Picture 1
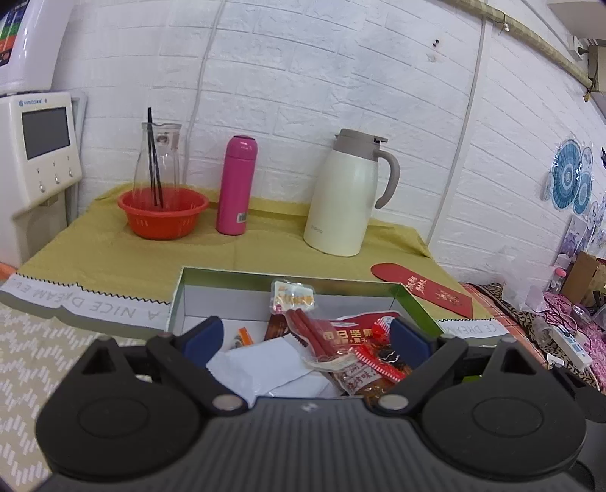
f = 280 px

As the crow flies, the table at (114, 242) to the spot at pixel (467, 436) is 21 in.
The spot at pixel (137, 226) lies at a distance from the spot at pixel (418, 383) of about 20 in.
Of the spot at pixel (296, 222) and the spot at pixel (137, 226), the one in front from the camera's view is the spot at pixel (137, 226).
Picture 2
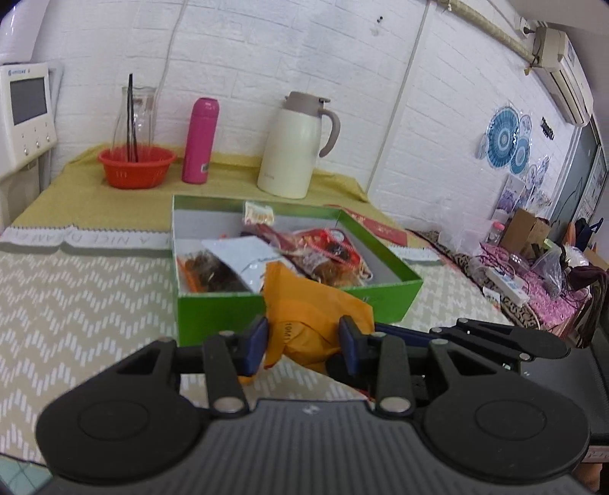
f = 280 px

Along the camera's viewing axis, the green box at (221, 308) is 8 in out.
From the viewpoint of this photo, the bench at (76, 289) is 9 in away.
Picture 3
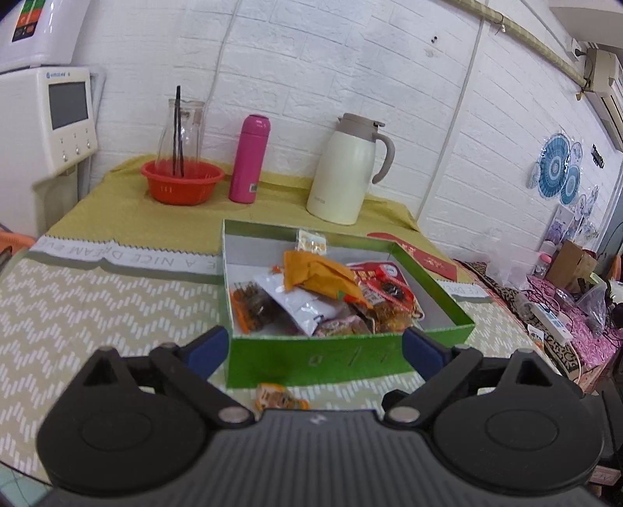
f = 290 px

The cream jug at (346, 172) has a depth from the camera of 25 in.
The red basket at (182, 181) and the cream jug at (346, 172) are 14 in apart.
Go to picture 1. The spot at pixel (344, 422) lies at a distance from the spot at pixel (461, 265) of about 36 in.
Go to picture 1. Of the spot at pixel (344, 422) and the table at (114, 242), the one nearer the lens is the spot at pixel (344, 422).
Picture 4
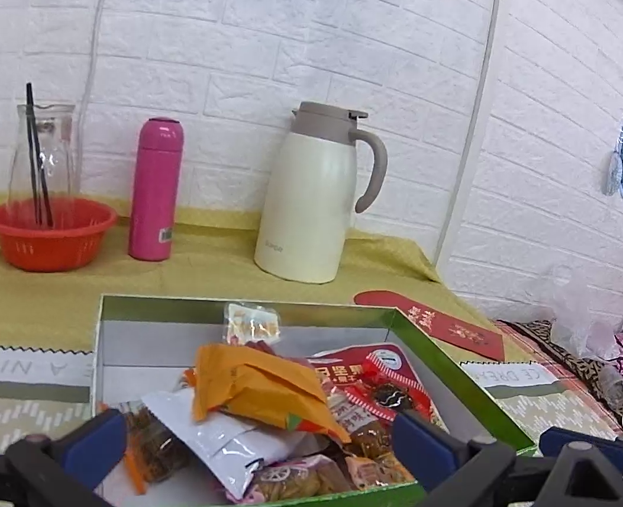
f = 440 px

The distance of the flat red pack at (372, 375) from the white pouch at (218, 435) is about 6 in.
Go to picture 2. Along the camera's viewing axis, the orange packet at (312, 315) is 6 in out.
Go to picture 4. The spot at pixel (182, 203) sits 26 in from the camera.
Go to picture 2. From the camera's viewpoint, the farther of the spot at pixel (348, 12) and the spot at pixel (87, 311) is the spot at pixel (348, 12).
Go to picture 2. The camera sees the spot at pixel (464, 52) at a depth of 29 in.
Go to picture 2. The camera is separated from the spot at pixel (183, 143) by 24 in.
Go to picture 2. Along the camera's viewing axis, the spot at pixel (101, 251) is 12 in out.
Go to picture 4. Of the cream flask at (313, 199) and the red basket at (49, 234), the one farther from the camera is the cream flask.
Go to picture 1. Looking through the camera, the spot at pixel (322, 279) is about 13 in away.
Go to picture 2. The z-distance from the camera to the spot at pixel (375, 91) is 29 in.
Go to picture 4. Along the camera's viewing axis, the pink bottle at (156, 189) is 22 in out.
